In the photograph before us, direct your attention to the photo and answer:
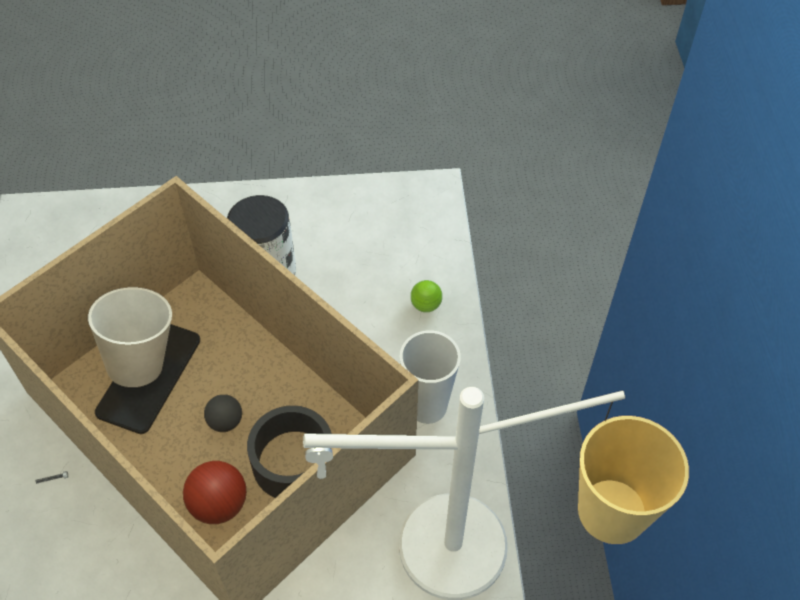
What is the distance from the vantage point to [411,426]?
105.5cm

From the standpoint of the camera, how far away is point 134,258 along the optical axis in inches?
45.57

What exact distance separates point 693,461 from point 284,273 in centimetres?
62.6

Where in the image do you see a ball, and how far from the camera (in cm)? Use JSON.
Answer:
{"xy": [223, 413], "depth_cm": 110.8}

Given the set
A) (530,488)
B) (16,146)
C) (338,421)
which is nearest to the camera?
(338,421)

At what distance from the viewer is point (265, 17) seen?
8.855 feet

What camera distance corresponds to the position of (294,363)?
1.190 m

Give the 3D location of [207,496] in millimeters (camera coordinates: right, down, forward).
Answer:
(-198, 202, 1028)

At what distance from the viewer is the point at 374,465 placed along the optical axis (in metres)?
1.042

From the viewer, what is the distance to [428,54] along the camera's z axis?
8.592 feet

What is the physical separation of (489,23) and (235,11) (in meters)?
0.687

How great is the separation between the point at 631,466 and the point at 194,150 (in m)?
1.754

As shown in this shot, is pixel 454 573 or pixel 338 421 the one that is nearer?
pixel 454 573

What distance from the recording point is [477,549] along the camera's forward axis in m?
1.050

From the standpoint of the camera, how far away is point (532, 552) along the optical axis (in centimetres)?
185.7

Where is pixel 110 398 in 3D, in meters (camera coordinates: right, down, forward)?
(-0.333, 0.113, 1.153)

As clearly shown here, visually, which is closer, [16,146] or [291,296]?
[291,296]

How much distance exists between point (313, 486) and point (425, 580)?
0.579 feet
